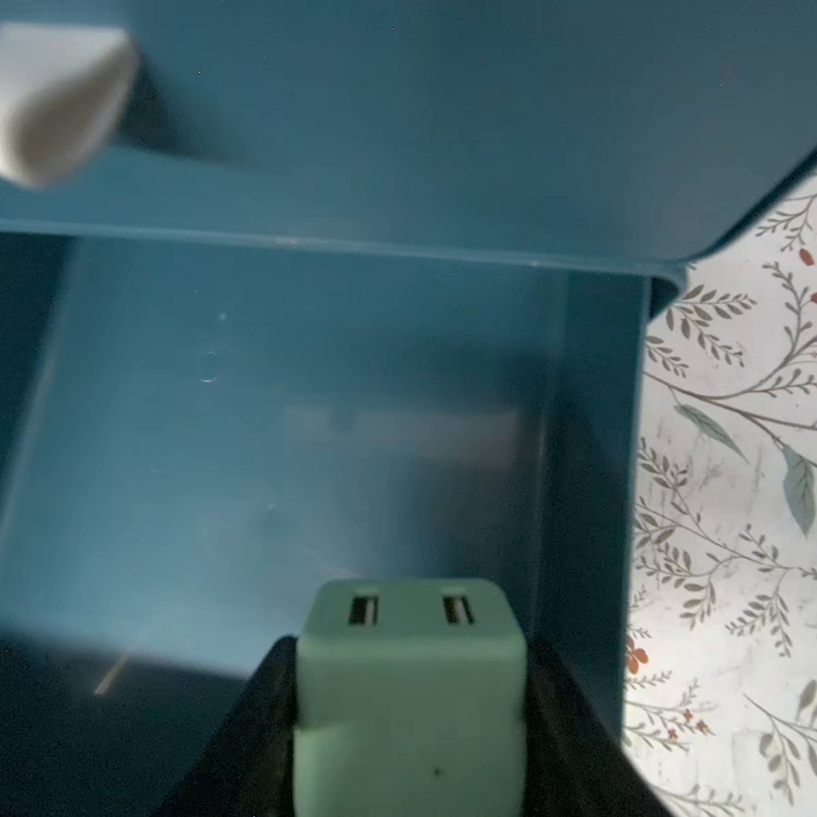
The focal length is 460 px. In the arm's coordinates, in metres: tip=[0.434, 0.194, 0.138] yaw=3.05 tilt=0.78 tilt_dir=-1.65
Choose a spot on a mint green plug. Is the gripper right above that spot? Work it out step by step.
Mint green plug: pixel (408, 679)
Where the gripper would land: (422, 663)
Error right in the image ≈ -0.002 m
Error up in the image ≈ 0.002 m
Image right, in the arm's axes = (cos(yaw), sin(yaw)) = (cos(3.05), sin(3.05)) = (-0.996, 0.091)
Image up, in the arm's axes = (-sin(yaw), cos(yaw)) = (-0.091, -0.996)
Move = error right × image right + error up × image up = -0.002 × (-0.996, 0.091) + 0.002 × (-0.091, -0.996) = (0.002, -0.002) m
Goal = tip + move = (0.434, 0.194) + (0.002, -0.002) = (0.436, 0.192) m
Length of the move = √(0.002² + (-0.002)²) = 0.003 m
Lined up (within 0.02 m)? 0.003 < 0.02, so yes
